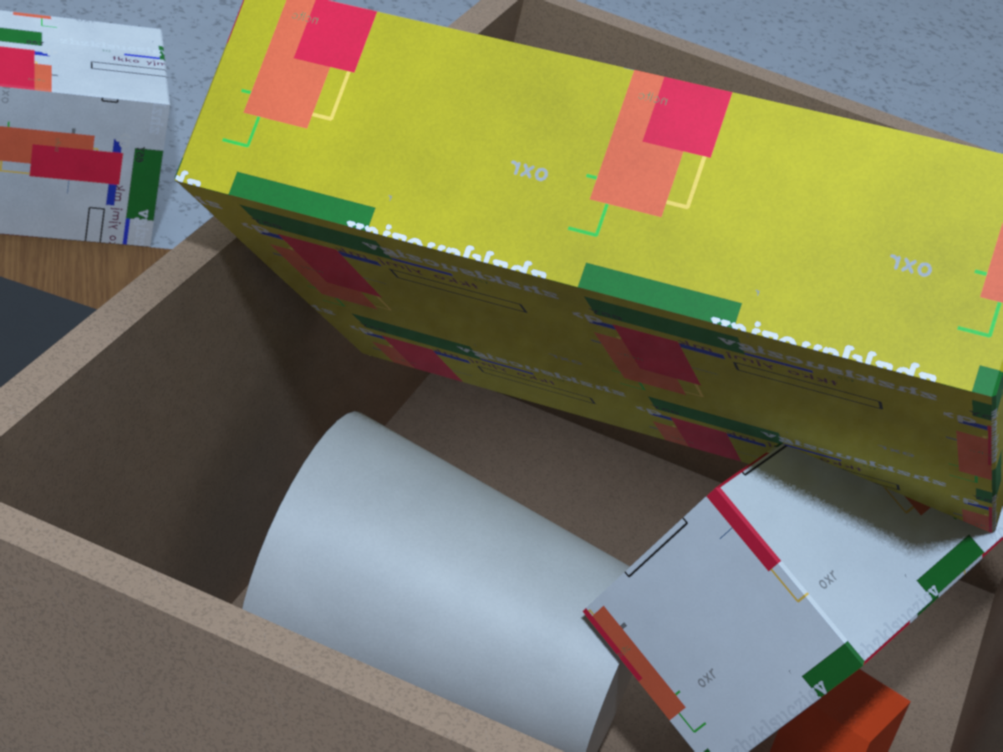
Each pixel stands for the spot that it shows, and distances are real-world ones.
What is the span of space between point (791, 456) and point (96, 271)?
375 mm

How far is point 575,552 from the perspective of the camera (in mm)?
602

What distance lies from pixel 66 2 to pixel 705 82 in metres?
0.443

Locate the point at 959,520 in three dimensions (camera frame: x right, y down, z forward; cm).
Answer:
(13.2, 4.2, 57.2)

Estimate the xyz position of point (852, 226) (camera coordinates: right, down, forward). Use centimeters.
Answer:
(7.9, -3.4, 44.7)

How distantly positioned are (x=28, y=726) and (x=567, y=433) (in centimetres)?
38.2

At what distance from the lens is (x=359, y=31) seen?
1.607 feet

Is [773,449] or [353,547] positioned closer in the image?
[773,449]

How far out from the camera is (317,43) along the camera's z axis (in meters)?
0.492

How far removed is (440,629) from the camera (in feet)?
1.920

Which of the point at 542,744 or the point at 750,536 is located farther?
the point at 750,536

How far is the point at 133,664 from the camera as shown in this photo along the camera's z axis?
42.1 cm

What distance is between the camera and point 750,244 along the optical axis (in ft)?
1.481

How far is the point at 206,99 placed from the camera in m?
0.495

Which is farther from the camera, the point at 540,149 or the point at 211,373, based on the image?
the point at 211,373

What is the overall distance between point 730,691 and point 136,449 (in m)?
0.176

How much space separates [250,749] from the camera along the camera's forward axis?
420mm

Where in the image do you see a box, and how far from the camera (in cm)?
(777,594), 52.9 cm
